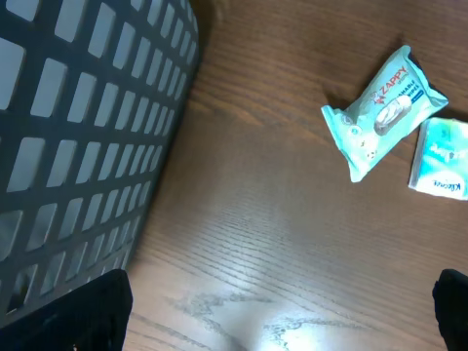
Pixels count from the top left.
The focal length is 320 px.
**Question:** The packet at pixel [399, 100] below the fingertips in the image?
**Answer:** no

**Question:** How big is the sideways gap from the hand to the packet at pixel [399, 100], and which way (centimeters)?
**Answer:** right by 11.2

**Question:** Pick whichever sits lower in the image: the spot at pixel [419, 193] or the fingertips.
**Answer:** the fingertips

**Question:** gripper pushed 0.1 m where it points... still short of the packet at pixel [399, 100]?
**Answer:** yes

